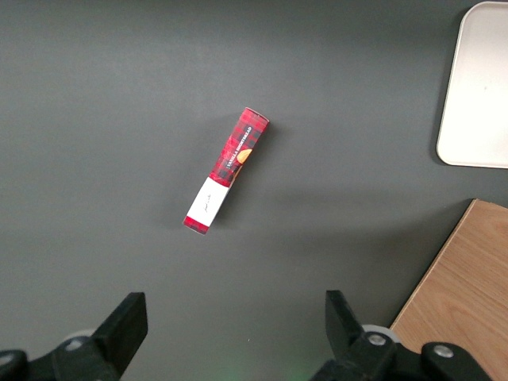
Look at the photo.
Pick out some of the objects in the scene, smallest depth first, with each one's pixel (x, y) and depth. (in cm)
- red plaid box: [251, 125]; 44.8 cm
- white plastic tray: [474, 132]; 53.5 cm

